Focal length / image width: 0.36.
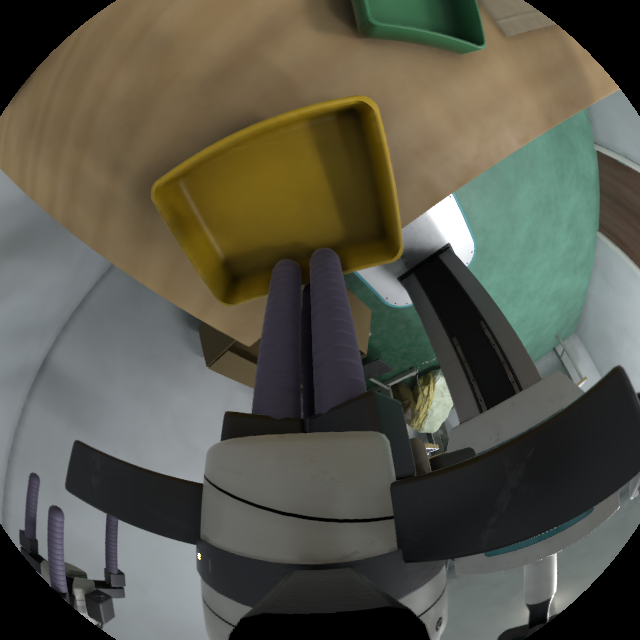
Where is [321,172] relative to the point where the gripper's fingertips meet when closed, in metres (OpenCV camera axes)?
(0.008, -0.047, -0.034)

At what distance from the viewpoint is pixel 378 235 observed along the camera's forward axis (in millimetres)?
130

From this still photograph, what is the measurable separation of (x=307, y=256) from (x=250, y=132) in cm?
8.2

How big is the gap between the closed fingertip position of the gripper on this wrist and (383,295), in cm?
85.7

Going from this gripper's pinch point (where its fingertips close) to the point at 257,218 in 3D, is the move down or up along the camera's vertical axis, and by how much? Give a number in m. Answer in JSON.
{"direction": "up", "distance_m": 0.027}

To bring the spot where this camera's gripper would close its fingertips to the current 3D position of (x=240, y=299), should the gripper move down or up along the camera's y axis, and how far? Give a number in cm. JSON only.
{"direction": "down", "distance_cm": 1.9}

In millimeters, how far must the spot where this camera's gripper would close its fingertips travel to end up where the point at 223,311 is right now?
146

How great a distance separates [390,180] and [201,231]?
0.352ft

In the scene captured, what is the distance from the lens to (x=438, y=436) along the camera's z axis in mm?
2386

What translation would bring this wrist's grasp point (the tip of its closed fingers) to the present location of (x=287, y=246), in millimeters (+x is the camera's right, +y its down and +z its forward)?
(-13, -14, -3)

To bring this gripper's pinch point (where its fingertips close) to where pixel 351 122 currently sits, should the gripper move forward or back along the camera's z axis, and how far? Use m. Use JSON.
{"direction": "back", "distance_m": 0.054}

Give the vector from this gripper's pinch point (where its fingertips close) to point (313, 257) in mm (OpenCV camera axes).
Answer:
(3, -2, -19)

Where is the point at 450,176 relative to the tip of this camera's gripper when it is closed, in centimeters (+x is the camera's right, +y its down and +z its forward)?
(11.5, -8.8, 0.5)

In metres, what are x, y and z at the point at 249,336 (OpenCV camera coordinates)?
(-0.087, 0.020, 0.273)

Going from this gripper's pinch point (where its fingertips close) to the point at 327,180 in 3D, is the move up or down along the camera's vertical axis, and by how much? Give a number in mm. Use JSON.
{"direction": "up", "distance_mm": 43}

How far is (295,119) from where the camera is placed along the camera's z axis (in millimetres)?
73

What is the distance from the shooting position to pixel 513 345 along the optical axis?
444 millimetres

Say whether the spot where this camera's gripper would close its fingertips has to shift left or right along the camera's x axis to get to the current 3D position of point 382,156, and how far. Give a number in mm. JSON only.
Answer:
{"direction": "right", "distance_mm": 33}

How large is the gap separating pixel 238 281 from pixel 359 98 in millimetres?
127

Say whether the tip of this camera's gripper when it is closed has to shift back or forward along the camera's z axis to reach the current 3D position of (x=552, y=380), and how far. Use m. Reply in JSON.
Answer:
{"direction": "forward", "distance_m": 0.088}
